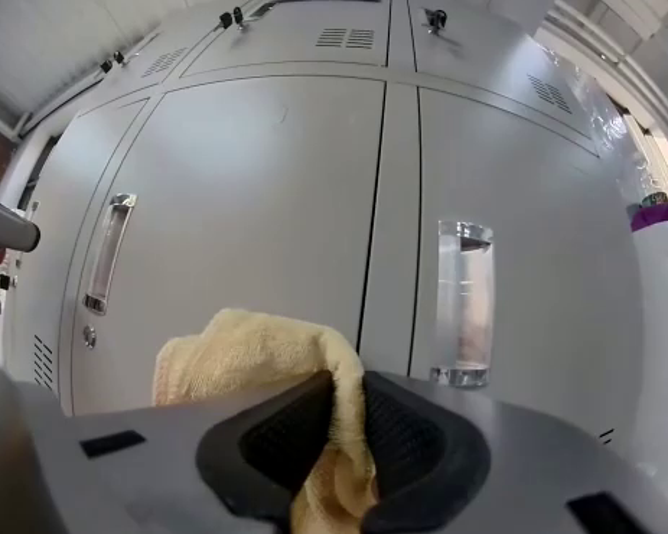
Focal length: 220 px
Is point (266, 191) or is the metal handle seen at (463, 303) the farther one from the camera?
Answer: Point (266, 191) is more distant.
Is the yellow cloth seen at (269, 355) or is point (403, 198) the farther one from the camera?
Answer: Point (403, 198) is more distant.
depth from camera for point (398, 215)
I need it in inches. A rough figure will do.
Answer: About 5 in.
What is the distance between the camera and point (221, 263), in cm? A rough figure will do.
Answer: I'd say 14 cm.
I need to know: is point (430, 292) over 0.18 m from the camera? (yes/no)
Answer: No
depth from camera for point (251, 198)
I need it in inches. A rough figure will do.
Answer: It's about 6 in away.
